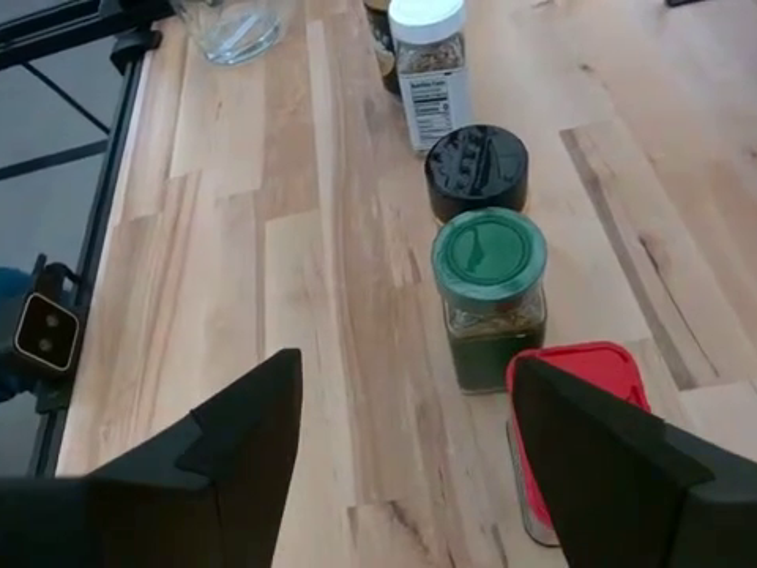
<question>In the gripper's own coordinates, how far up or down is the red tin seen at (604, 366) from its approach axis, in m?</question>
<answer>0.040 down</answer>
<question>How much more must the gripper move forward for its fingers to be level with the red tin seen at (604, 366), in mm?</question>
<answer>74</answer>
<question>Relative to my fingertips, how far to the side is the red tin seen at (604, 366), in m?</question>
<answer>0.080 to the right</answer>
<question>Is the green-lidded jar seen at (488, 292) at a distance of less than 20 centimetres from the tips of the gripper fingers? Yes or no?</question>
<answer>Yes.</answer>
